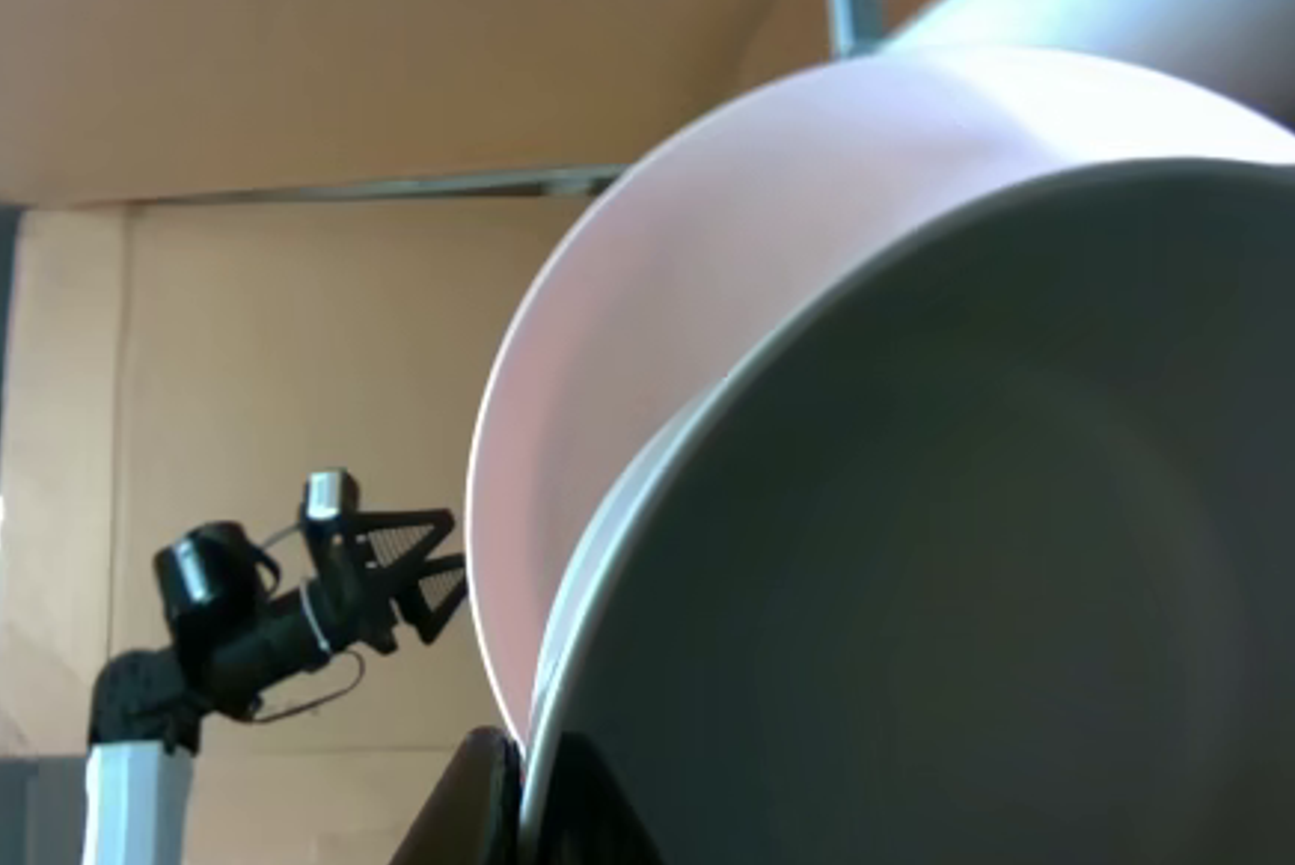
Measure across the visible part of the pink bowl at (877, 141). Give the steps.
Real size ≈ 15.3 cm
Edges: (468, 531), (1113, 64)
Apparent size = √((1113 − 468)² + (531 − 64)²) = 796 px
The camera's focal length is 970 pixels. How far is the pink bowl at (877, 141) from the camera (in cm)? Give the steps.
Distance from the camera = focal length × real size ÷ apparent size = 970 × 15.3 ÷ 796 = 18.6 cm
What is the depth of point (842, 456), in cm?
13.2
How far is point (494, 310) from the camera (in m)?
1.208
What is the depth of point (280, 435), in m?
1.180
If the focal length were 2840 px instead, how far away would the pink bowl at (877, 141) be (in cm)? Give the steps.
Distance from the camera = focal length × real size ÷ apparent size = 2840 × 15.3 ÷ 796 = 54.6 cm
